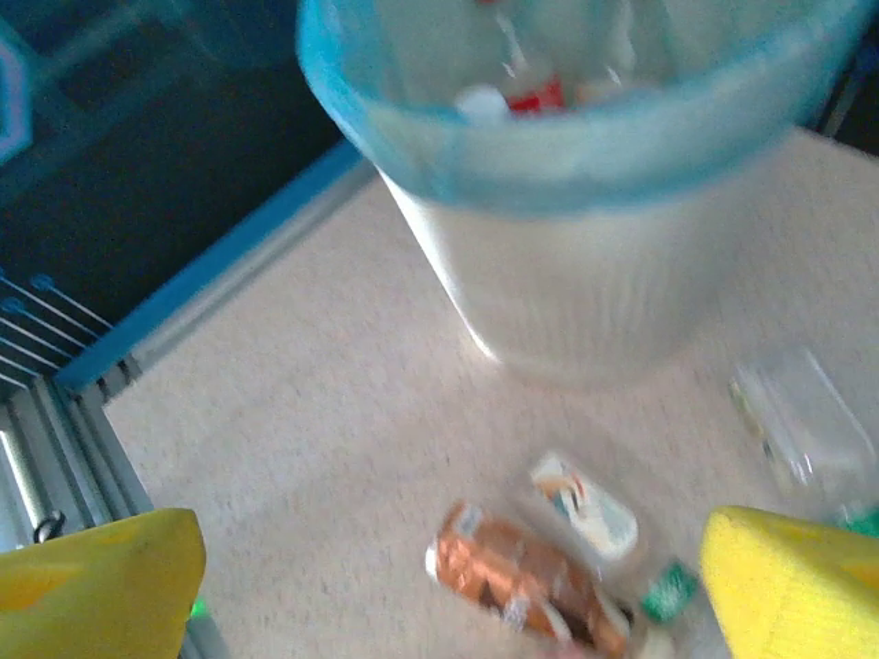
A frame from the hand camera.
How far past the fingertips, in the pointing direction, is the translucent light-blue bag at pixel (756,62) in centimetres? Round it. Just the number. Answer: 14
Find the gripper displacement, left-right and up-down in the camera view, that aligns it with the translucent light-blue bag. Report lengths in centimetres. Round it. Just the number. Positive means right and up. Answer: (+11, +8)
